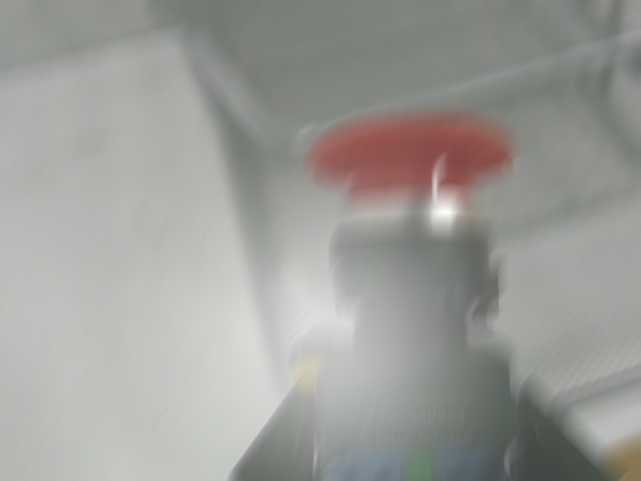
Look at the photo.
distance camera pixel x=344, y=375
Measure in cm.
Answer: 8.3 centimetres
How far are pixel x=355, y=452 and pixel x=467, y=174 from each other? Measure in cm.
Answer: 4.8 centimetres
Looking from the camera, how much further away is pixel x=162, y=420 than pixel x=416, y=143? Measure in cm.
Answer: 23.8 centimetres
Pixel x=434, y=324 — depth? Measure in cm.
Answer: 8.6 centimetres
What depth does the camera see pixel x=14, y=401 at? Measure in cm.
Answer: 33.9 centimetres
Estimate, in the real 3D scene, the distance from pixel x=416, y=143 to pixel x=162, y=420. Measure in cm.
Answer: 28.6 centimetres
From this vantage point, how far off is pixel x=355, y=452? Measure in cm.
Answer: 8.3 centimetres
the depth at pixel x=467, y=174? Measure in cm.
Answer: 8.9 centimetres
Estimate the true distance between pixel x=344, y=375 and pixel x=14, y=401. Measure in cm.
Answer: 32.7 centimetres
